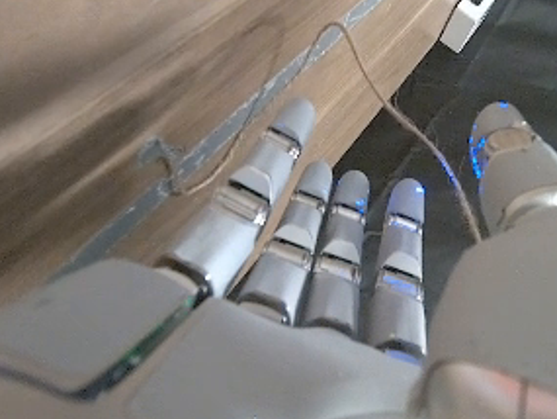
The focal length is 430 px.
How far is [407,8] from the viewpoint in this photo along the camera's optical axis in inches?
18.11

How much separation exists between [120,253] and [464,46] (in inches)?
29.83

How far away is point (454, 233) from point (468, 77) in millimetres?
350

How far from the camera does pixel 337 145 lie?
0.528m

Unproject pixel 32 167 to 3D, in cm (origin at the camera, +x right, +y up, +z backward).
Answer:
(-7.7, 1.2, -15.8)

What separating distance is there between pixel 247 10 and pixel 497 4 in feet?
2.789

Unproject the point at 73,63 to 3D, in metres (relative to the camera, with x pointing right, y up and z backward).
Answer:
(-0.060, 0.040, -0.147)

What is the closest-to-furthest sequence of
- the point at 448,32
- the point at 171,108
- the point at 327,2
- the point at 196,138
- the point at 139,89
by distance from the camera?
the point at 139,89 → the point at 171,108 → the point at 196,138 → the point at 327,2 → the point at 448,32

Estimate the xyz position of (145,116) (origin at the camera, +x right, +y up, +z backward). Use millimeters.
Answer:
(-51, 34, -191)

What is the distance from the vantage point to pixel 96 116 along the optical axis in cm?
16.9

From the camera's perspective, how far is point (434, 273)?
51.7 cm

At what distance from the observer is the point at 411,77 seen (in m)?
0.743

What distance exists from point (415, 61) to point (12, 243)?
0.647 meters

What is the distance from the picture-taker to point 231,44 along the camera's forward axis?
0.211 meters

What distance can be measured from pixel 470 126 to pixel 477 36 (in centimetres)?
23.6

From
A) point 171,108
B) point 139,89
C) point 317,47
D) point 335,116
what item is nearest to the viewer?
point 139,89

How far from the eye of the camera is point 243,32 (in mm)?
215

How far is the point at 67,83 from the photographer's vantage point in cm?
15.0

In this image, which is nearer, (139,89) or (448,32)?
(139,89)

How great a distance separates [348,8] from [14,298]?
0.255 meters

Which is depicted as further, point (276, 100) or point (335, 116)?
point (335, 116)

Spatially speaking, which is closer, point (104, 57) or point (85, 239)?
point (104, 57)

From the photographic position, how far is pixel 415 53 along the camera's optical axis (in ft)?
2.124
